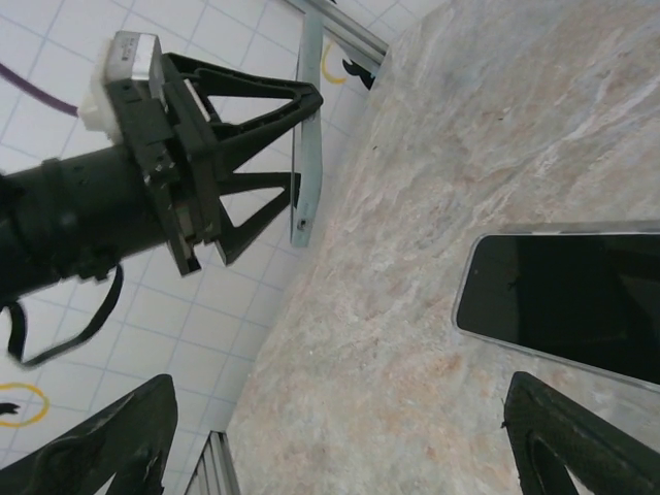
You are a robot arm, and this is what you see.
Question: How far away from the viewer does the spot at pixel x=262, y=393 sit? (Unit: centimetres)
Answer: 57.3

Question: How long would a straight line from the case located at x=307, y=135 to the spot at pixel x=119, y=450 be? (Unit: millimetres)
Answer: 176

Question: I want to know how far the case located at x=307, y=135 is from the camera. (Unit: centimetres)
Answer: 21.5

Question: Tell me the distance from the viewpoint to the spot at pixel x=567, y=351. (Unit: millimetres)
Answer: 208

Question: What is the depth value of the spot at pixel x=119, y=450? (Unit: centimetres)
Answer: 6.9

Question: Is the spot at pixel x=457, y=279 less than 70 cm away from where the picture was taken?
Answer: yes

